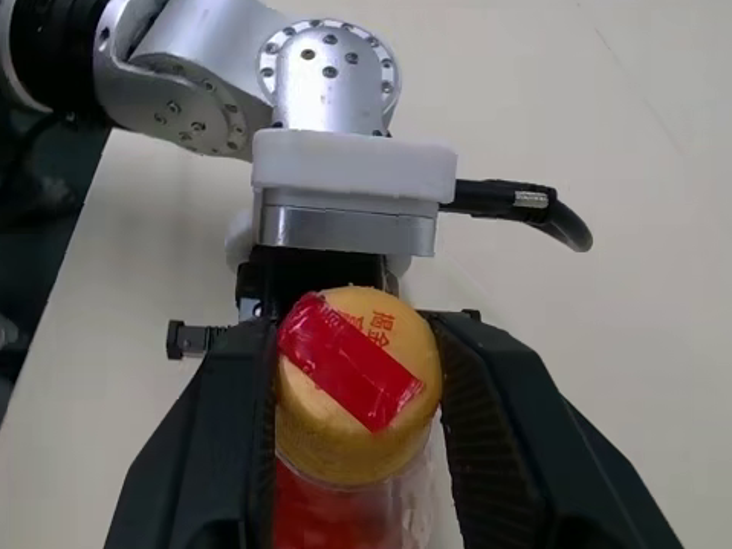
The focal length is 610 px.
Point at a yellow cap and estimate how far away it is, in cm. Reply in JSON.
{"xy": [323, 441], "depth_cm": 8.8}
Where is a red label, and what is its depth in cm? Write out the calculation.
Pixel: (347, 361)
Endpoints: (295, 307), (403, 404)
Size in the image = √((403 - 295)² + (404 - 307)²) = 145 px
Actual size ≈ 2.3 cm
Depth = focal length · actual size / size in the image = 610 · 2.3 / 145 = 9.7 cm
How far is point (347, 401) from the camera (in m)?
0.086
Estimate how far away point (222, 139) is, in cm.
24.5
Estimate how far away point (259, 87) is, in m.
0.217
